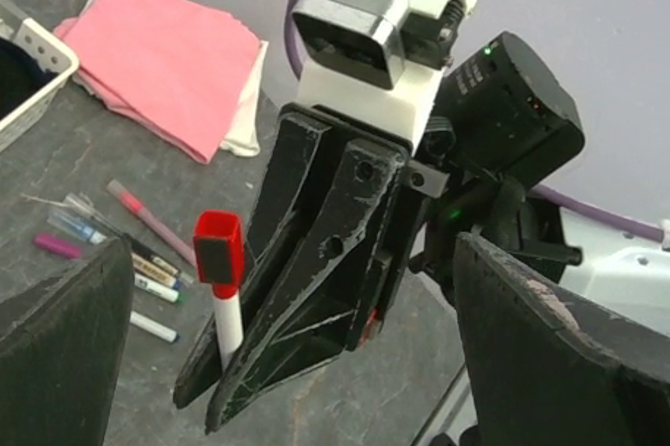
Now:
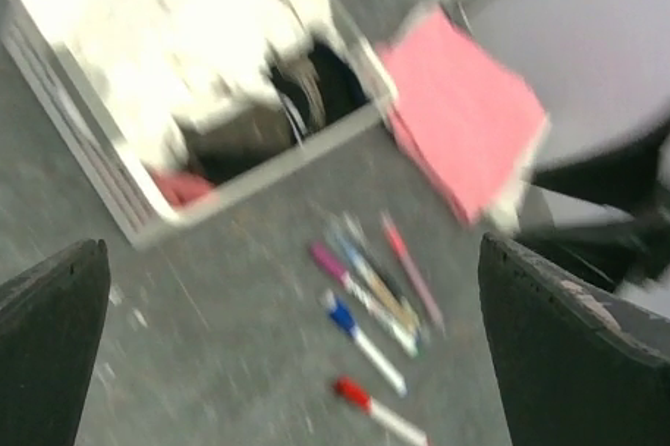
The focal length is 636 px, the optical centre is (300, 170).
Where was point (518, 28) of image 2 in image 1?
out of view
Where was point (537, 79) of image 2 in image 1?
[246, 11]
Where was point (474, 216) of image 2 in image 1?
[211, 154]
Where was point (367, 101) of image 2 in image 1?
[52, 77]
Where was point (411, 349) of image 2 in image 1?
[171, 295]
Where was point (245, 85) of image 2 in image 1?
out of view
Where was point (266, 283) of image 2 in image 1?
out of view
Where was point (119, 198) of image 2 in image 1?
out of view
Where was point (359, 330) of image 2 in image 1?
hidden
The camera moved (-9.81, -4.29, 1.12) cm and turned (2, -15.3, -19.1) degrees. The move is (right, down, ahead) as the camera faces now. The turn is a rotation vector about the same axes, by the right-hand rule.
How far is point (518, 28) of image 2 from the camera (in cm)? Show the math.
Match in image 1: out of view, so can't triangulate
Depth by eye ~ 90.8 cm
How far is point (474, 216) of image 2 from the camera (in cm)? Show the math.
Match in image 1: (211, 154)
Lens distortion: small
With the camera's turn undone = (211, 154) rotated by (-2, 15.3, 19.1) degrees = (385, 176)
Disparity in x = 385 - 474 = -89 px
Pixels from centre = 385 - 300 = 85 px
Depth = (focal length * move right - pixels from centre * move ahead) / disparity = (636 * (-9.81) - 85 * 1.12) / (-89) = (-6239.16 - 95.2) / (-89) = -6334.36 / (-89) = 71.2 cm
